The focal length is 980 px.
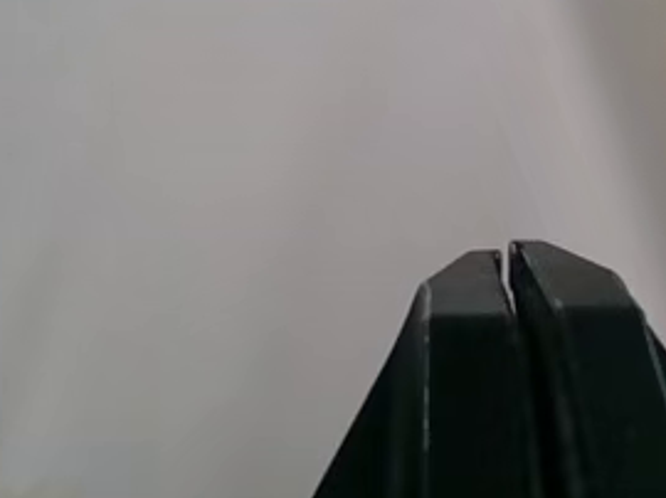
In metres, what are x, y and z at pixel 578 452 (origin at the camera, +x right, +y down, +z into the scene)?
(0.016, 0.013, 0.062)

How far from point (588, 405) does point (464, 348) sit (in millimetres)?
10

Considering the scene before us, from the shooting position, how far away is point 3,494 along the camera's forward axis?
0.585 ft

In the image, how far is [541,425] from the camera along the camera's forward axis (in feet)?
0.22

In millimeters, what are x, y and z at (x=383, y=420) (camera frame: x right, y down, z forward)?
(4, 12, 70)

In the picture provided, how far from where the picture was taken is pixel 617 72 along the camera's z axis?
20.6 cm

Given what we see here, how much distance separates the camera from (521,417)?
0.07 m

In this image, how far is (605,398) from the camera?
2.58 inches

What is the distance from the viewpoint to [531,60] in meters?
0.21

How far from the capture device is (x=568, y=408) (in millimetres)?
65

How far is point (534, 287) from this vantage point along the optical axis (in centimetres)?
7.9

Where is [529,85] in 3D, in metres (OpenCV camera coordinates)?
(0.043, -0.036, 0.210)

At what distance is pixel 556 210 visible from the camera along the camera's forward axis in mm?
189
